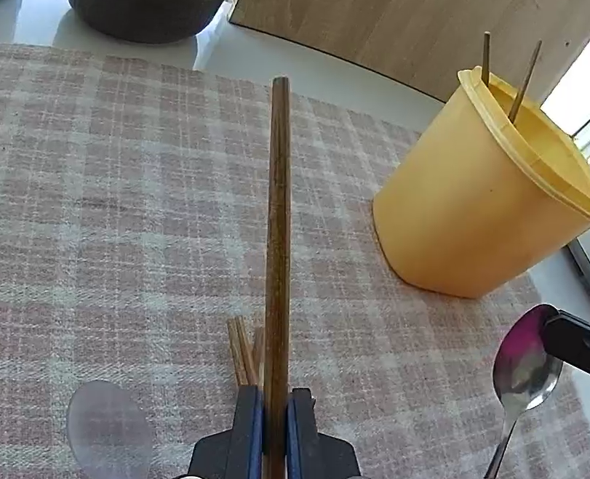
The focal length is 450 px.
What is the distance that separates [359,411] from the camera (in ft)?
0.80

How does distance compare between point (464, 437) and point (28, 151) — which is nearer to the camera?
point (28, 151)

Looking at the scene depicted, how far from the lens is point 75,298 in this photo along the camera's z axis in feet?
0.66

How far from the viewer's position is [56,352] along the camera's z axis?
18.2 cm

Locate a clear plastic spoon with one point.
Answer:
(110,439)

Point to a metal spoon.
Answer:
(524, 373)

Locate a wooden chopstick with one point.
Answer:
(278, 235)

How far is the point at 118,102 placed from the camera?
0.984 ft

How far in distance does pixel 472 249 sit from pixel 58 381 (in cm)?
26.2

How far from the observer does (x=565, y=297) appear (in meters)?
0.48

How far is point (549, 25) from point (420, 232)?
52.8cm

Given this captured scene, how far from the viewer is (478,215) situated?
268 mm

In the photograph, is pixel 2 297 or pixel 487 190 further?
pixel 487 190

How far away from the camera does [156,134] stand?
0.978ft

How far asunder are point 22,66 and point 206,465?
325mm

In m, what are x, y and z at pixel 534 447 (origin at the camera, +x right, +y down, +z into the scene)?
(0.195, 0.160, 0.293)

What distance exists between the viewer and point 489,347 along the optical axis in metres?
0.34

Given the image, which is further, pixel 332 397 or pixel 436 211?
pixel 436 211

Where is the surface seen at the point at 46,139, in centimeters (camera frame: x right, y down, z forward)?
(-15.6, -6.7, 25.0)

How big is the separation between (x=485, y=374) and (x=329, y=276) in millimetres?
150
